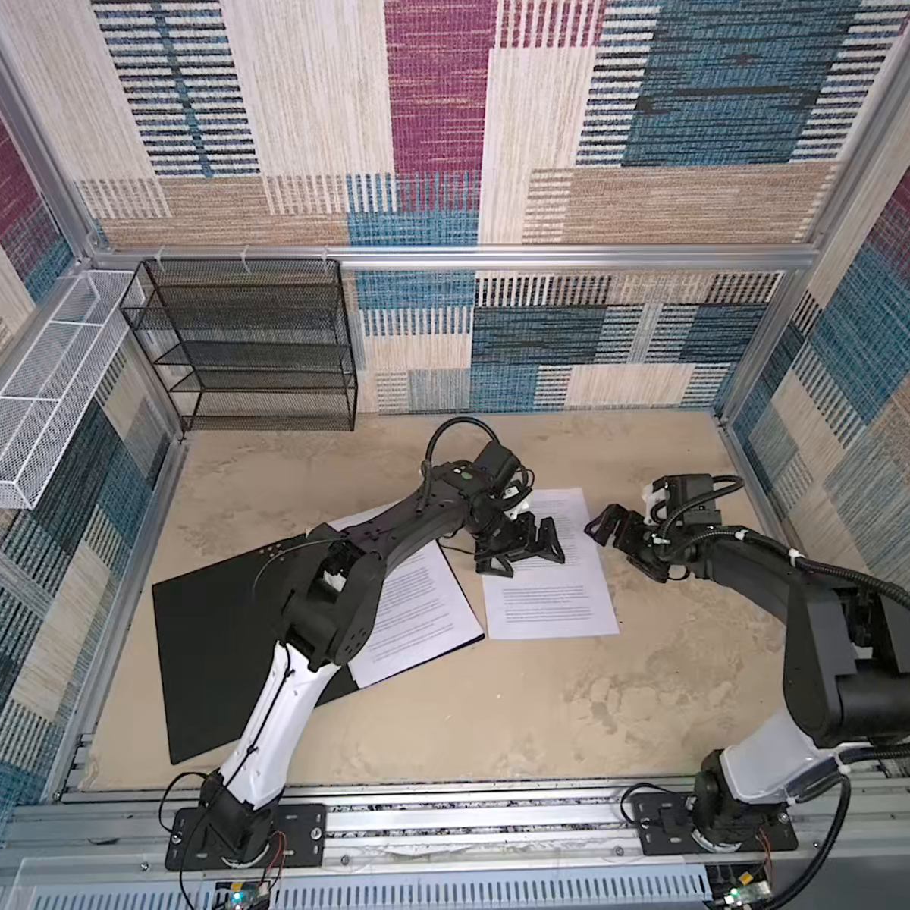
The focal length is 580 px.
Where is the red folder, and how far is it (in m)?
(211, 615), 0.731 m
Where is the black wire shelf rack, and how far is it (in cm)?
(236, 344), 112.3 cm
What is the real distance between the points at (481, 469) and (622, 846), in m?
0.52
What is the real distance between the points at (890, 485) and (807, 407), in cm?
22.8
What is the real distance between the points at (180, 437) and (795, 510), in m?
1.24
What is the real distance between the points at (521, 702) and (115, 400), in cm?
87.2
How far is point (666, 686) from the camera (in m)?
0.87
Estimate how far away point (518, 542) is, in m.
0.85
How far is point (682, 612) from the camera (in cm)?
94.8
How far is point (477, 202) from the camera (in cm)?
91.4
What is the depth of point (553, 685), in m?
0.88
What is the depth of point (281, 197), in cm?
89.9
